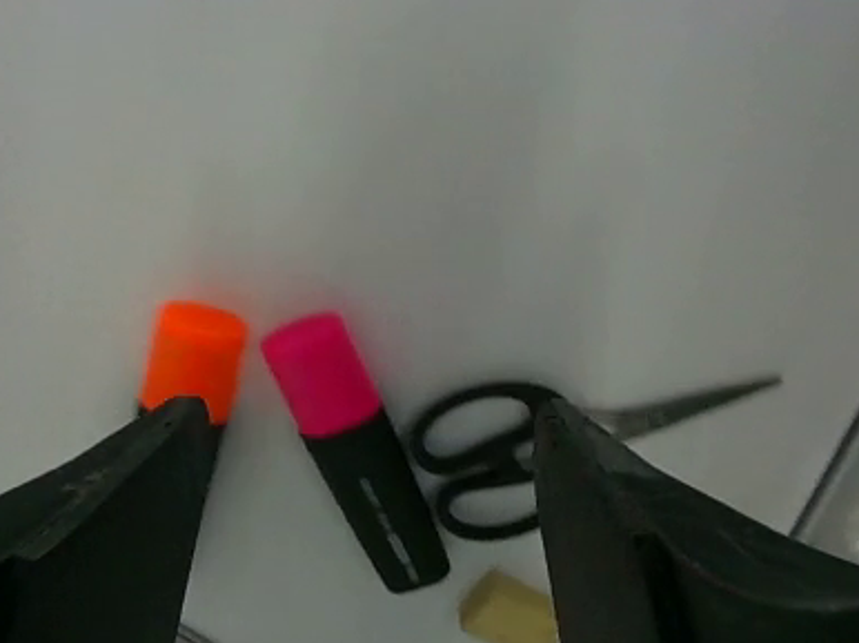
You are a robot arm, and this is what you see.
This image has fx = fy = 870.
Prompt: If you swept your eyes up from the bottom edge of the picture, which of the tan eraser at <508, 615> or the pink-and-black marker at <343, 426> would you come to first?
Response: The tan eraser

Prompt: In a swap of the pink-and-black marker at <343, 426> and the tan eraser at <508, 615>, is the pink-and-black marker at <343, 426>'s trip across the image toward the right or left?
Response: Right

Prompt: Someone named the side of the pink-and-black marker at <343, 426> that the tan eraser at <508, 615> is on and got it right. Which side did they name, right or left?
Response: Right

